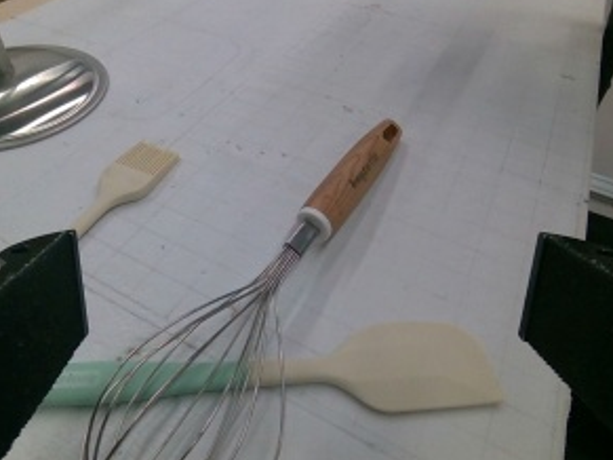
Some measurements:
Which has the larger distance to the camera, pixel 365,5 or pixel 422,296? pixel 365,5
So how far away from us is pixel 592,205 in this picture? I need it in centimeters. approximately 127.4 centimeters
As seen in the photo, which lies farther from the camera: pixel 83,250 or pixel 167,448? pixel 83,250
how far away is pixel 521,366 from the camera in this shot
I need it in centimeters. approximately 21.4 centimeters
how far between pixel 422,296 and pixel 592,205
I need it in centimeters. approximately 124.9 centimeters
